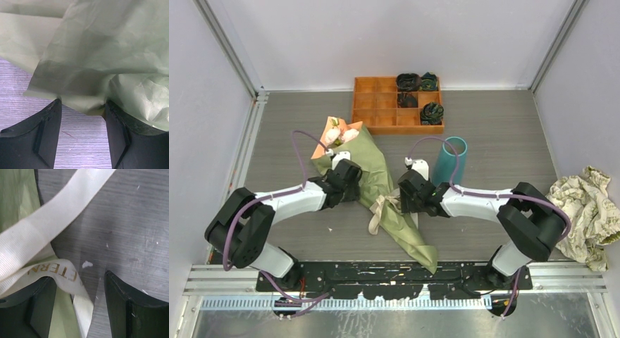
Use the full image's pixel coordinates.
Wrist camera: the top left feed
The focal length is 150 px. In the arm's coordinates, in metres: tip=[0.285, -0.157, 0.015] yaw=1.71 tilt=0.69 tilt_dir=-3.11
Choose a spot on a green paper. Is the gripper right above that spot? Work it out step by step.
Green paper: at (133, 70)
Going straight down, the gripper lands at: (82, 102)
Error right in the image ≈ 0.051 m
Error up in the image ≈ 0.031 m
Image right, in the arm's axes = (cos(yaw), sin(yaw)) = (cos(1.71), sin(1.71)) = (-0.139, 0.990)
Image up, in the arm's axes = (-sin(yaw), cos(yaw)) = (-0.990, -0.139)
Move = error right × image right + error up × image up = 0.051 × (-0.139, 0.990) + 0.031 × (-0.990, -0.139) = (-0.038, 0.046) m
Target = tip + move = (0.285, -0.157) + (-0.038, 0.046) = (0.247, -0.111) m
Length of the move = √((-0.038)² + 0.046²) = 0.060 m
Lined up (within 0.02 m)? 0.060 ≥ 0.02, so no
